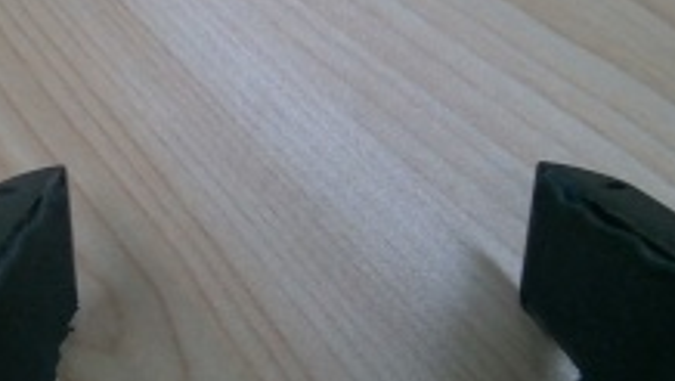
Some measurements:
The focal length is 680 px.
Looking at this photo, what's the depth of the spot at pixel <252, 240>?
11.1 centimetres
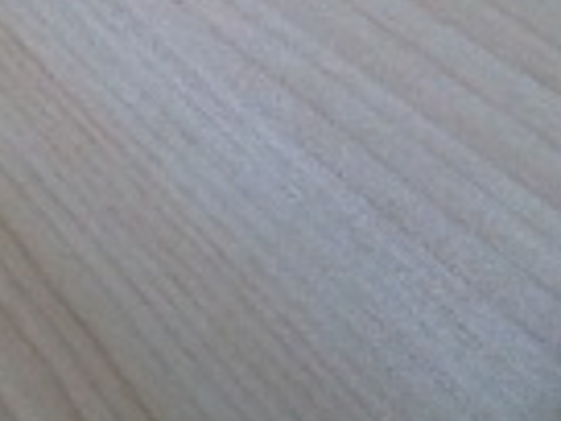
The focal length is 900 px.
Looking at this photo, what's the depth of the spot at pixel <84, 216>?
10.4 centimetres
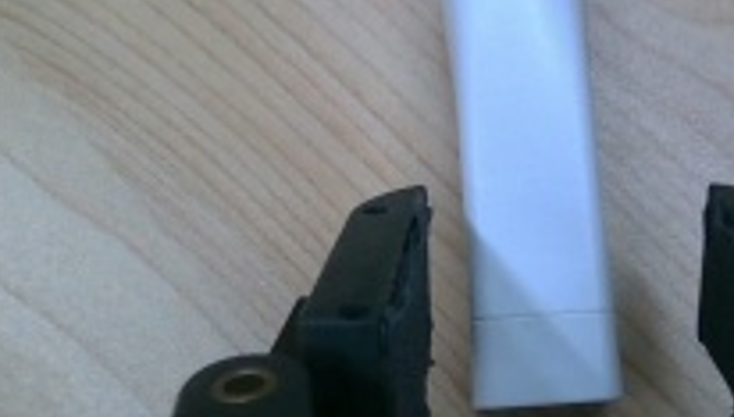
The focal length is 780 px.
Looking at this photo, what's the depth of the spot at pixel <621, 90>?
12.6 centimetres
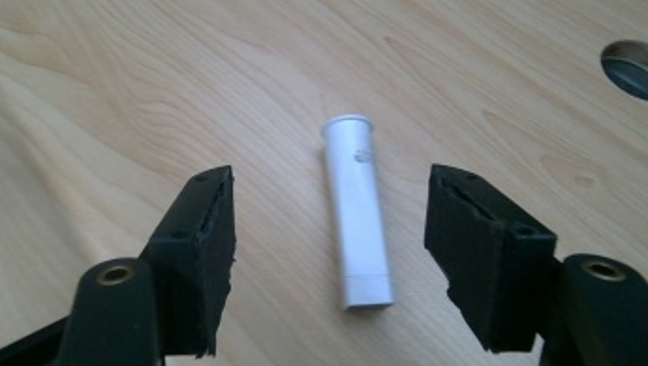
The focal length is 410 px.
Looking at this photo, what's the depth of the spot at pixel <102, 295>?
6.0 centimetres
